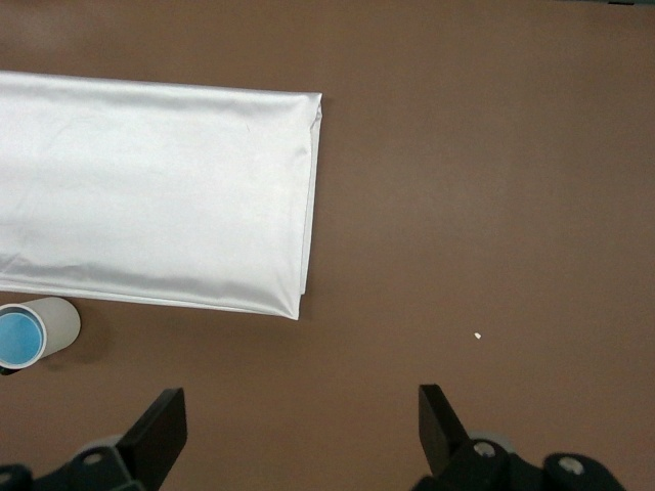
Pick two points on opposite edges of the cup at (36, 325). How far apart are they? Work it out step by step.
True size ≈ 8.4 cm
Endpoints: (33, 301), (42, 357)
Size in pixels = sqrt((42 - 33)^2 + (357 - 301)^2) = 57 px
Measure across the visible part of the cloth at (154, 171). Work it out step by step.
True size ≈ 34.6 cm
Endpoints: (146, 302), (161, 83)
Size in pixels = sqrt((161 - 146)^2 + (302 - 83)^2) = 220 px
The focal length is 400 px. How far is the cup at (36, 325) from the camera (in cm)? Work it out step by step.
Depth = focal length * true size / size in pixels = 400 * 8.4 / 57 = 58.9 cm
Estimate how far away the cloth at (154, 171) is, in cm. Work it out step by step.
Depth = focal length * true size / size in pixels = 400 * 34.6 / 220 = 62.9 cm
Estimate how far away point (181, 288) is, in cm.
62.6
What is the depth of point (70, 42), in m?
0.627
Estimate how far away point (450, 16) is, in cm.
60.0
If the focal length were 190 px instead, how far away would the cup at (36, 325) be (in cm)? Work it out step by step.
Depth = focal length * true size / size in pixels = 190 * 8.4 / 57 = 28.0 cm
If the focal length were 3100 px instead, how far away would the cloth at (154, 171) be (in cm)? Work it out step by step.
Depth = focal length * true size / size in pixels = 3100 * 34.6 / 220 = 487.5 cm
